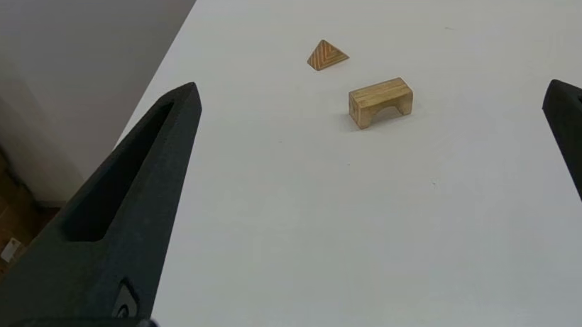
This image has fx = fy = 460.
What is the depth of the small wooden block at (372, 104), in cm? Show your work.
True size ~ 6.8 cm
Edge pixels: (349, 112), (412, 92)
Size in pixels = sqrt((412 - 349)**2 + (112 - 92)**2) = 66 px
Depth = focal length * true size / size in pixels = 460 * 6.8 / 66 = 47.4 cm
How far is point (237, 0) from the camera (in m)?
0.688
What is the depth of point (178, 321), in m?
0.324
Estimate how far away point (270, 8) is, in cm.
66.7
